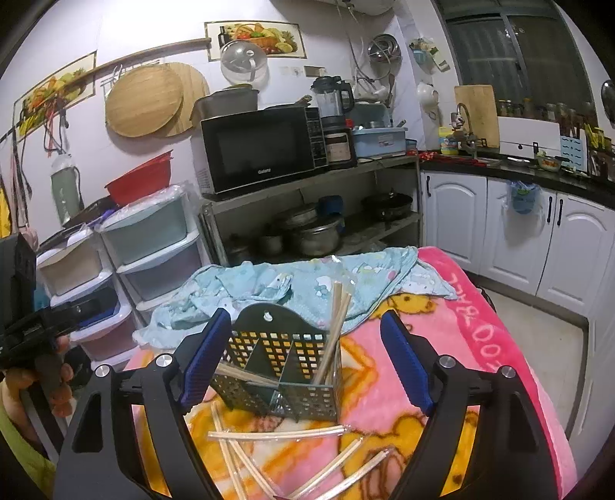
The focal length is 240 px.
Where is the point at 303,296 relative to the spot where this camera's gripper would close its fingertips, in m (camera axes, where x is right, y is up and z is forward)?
(-0.005, -0.055, 0.363)

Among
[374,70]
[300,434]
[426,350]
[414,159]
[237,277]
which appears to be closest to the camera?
[426,350]

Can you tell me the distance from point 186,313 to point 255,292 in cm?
18.0

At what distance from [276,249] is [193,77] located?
0.950 m

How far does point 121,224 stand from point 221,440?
0.664m

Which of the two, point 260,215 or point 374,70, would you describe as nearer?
point 260,215

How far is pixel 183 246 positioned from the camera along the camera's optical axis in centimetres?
71.4

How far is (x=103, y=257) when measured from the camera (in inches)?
24.20

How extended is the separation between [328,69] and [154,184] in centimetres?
122.9

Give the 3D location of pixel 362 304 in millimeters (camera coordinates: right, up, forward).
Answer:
(114, -104, 455)

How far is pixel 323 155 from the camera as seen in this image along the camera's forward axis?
0.905 meters

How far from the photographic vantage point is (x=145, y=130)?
0.746 metres

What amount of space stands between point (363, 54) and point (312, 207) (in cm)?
129.7

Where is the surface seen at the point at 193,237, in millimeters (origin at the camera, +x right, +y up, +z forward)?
(-383, 52, 748)

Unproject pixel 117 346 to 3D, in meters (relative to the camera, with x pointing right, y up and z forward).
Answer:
(-0.752, -0.375, 0.667)

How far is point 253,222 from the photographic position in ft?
3.878

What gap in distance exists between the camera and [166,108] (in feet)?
2.512

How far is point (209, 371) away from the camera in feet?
0.278

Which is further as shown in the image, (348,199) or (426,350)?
(348,199)

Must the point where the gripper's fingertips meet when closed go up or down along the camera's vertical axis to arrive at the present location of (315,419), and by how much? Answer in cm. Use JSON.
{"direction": "down", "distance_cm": 19.2}

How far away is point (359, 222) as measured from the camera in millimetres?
1334

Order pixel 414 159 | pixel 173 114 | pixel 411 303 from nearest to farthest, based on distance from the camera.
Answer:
pixel 411 303 → pixel 173 114 → pixel 414 159

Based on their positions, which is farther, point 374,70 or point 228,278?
point 374,70

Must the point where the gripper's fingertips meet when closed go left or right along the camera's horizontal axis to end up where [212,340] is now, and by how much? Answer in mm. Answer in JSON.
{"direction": "left", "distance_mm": 41}

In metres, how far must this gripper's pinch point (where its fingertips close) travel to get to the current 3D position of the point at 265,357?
0.218

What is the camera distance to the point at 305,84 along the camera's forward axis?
111.9cm

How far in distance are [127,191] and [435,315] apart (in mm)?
914
